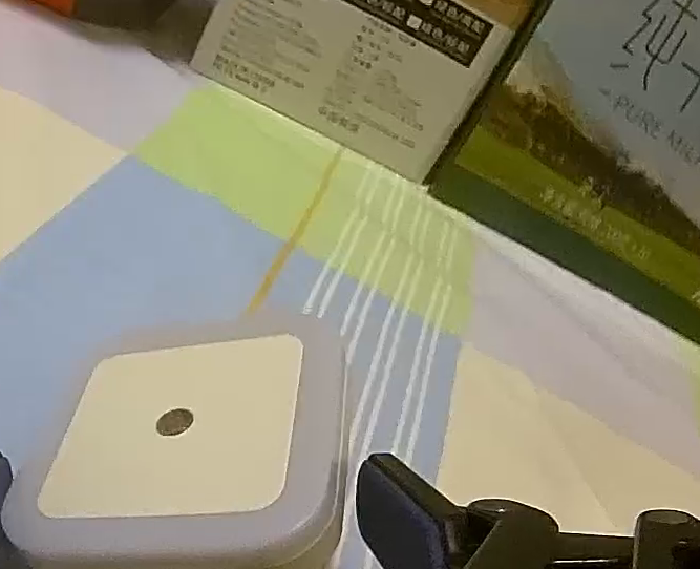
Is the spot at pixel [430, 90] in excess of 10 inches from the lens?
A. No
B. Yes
B
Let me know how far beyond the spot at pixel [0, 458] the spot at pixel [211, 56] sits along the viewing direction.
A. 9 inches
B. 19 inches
A
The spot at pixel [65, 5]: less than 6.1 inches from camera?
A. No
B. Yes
A
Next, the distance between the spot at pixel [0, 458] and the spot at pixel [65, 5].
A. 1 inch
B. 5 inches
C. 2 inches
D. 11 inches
D
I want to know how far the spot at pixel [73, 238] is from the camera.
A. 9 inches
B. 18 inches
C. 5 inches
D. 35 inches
A
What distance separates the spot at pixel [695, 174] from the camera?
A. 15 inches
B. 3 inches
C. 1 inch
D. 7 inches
A
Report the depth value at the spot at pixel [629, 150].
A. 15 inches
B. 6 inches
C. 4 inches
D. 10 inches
A
